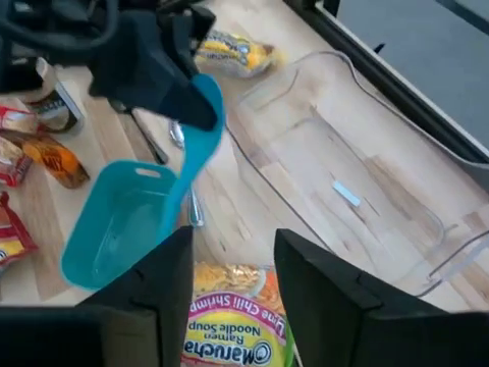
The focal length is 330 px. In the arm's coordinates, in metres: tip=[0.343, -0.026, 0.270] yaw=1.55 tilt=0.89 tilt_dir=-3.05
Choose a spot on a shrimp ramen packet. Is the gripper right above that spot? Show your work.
Shrimp ramen packet: at (234, 321)
Spot straight below the gripper: (249, 328)
Offset right in the picture ~ -0.014 m
Offset up in the picture ~ 0.007 m
Picture right, in the arm's axes = (cos(yaw), sin(yaw)) = (cos(1.55), sin(1.55)) = (0.021, 1.000)
Picture up, in the arm's axes = (-sin(yaw), cos(yaw)) = (-1.000, 0.021)
Move = offset right * picture right + offset up * picture up = -0.014 * (0.021, 1.000) + 0.007 * (-1.000, 0.021) = (-0.007, -0.014) m
Goal = tip + move = (0.343, -0.026) + (-0.007, -0.014) = (0.336, -0.040) m
Length of the move = sqrt((-0.007)**2 + (-0.014)**2) = 0.016 m
Lined up (within 0.02 m)? 0.016 < 0.02, so yes
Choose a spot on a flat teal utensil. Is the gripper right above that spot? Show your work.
Flat teal utensil: at (192, 143)
Spot straight below the gripper: (249, 328)
Offset right in the picture ~ -0.029 m
Offset up in the picture ~ 0.090 m
Picture right, in the arm's axes = (cos(yaw), sin(yaw)) = (cos(1.55), sin(1.55)) = (0.021, 1.000)
Picture up, in the arm's axes = (-sin(yaw), cos(yaw)) = (-1.000, 0.021)
Move = offset right * picture right + offset up * picture up = -0.029 * (0.021, 1.000) + 0.090 * (-1.000, 0.021) = (-0.091, -0.027) m
Goal = tip + move = (0.343, -0.026) + (-0.091, -0.027) = (0.252, -0.053) m
Length of the move = sqrt((-0.091)**2 + (-0.027)**2) = 0.095 m
Lined up (within 0.02 m)? 0.095 >= 0.02, so no
